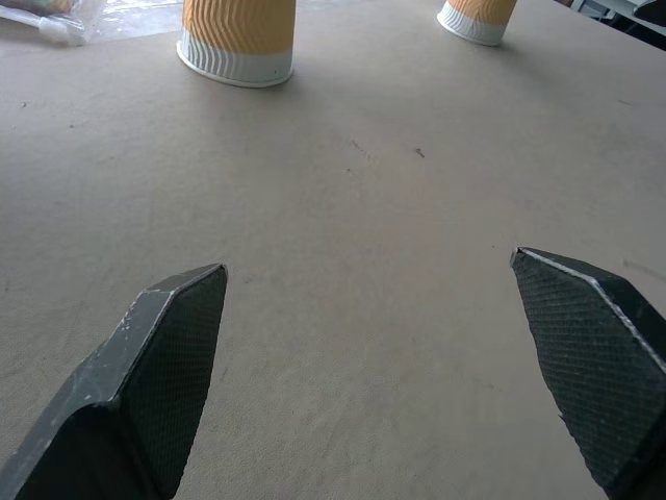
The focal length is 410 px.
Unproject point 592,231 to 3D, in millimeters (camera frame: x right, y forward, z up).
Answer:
(142, 223, 11)

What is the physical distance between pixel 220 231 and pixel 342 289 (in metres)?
0.052

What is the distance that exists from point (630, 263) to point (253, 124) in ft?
0.683

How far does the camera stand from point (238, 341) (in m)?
0.130

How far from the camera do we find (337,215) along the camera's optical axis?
7.16 inches

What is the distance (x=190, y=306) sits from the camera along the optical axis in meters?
0.079

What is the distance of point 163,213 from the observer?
0.158m

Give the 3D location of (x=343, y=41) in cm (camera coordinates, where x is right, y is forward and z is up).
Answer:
(0.8, 32.0, 16.4)

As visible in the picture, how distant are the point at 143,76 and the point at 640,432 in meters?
0.249

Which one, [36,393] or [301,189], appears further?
[301,189]

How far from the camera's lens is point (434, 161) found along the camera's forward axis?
9.12 inches

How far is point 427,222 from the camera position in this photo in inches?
7.64

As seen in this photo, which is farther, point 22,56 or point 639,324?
point 22,56

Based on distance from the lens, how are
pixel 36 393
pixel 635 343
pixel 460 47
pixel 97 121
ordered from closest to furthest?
pixel 635 343 → pixel 36 393 → pixel 97 121 → pixel 460 47

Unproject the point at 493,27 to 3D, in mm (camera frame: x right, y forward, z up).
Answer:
(154, 389, 214)

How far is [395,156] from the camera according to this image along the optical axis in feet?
0.743

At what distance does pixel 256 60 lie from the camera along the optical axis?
236mm

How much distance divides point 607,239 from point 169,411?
23.6 centimetres

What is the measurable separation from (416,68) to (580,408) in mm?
299

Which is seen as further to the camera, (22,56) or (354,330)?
(22,56)

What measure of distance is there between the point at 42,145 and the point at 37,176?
0.78 inches

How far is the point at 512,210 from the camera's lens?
218 mm

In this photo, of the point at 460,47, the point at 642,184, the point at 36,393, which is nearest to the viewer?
the point at 36,393
